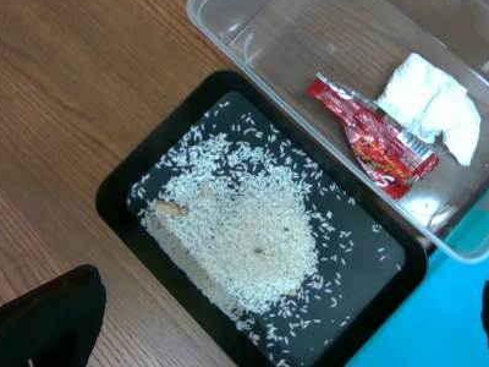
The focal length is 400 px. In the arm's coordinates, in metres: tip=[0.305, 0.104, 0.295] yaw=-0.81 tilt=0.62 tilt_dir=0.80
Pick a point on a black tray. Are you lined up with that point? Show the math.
Black tray: pixel (209, 98)
Going straight down, the gripper lands at: (303, 233)
Error right in the picture: about -0.099 m
Error up in the picture: about 0.137 m
Picture right, in the arm's axes = (cos(yaw), sin(yaw)) = (cos(-0.81), sin(-0.81)) = (0.689, -0.724)
Picture up, in the arm's axes = (-sin(yaw), cos(yaw)) = (0.724, 0.689)
Move = error right * picture right + error up * picture up = -0.099 * (0.689, -0.724) + 0.137 * (0.724, 0.689) = (0.031, 0.166) m
New position = tip + move = (0.305, 0.104) + (0.031, 0.166) = (0.336, 0.270) m
Length of the move = sqrt(0.031^2 + 0.166^2) = 0.169 m
Lined up (within 0.02 m)? 0.169 >= 0.02, so no
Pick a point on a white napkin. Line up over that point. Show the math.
White napkin: pixel (423, 99)
Going straight down, the gripper lands at: (303, 233)
Error right in the picture: about 0.112 m
Error up in the picture: about 0.125 m
Picture right, in the arm's axes = (cos(yaw), sin(yaw)) = (cos(-0.81), sin(-0.81)) = (0.689, -0.724)
Picture up, in the arm's axes = (-sin(yaw), cos(yaw)) = (0.724, 0.689)
Move = error right * picture right + error up * picture up = 0.112 * (0.689, -0.724) + 0.125 * (0.724, 0.689) = (0.168, 0.005) m
New position = tip + move = (0.305, 0.104) + (0.168, 0.005) = (0.473, 0.109) m
Length of the move = sqrt(0.168^2 + 0.005^2) = 0.168 m
Lined up before the move (within 0.02 m)? 0.168 >= 0.02, so no
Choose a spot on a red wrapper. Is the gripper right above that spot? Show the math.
Red wrapper: pixel (396, 158)
Going straight down, the gripper lands at: (303, 233)
Error right in the picture: about 0.085 m
Error up in the picture: about 0.070 m
Picture right, in the arm's axes = (cos(yaw), sin(yaw)) = (cos(-0.81), sin(-0.81)) = (0.689, -0.724)
Picture up, in the arm's axes = (-sin(yaw), cos(yaw)) = (0.724, 0.689)
Move = error right * picture right + error up * picture up = 0.085 * (0.689, -0.724) + 0.070 * (0.724, 0.689) = (0.109, -0.013) m
New position = tip + move = (0.305, 0.104) + (0.109, -0.013) = (0.414, 0.091) m
Length of the move = sqrt(0.109^2 + (-0.013)^2) = 0.110 m
Lined up (within 0.02 m)? 0.110 >= 0.02, so no
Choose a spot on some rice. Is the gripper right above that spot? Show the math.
Rice: pixel (238, 244)
Going straight down, the gripper lands at: (303, 233)
Error right in the picture: about -0.064 m
Error up in the picture: about -0.011 m
Picture right, in the arm's axes = (cos(yaw), sin(yaw)) = (cos(-0.81), sin(-0.81)) = (0.689, -0.724)
Picture up, in the arm's axes = (-sin(yaw), cos(yaw)) = (0.724, 0.689)
Move = error right * picture right + error up * picture up = -0.064 * (0.689, -0.724) + (-0.011) * (0.724, 0.689) = (-0.052, 0.039) m
New position = tip + move = (0.305, 0.104) + (-0.052, 0.039) = (0.253, 0.143) m
Length of the move = sqrt((-0.052)^2 + 0.039^2) = 0.065 m
Lined up (within 0.02 m)? 0.065 >= 0.02, so no
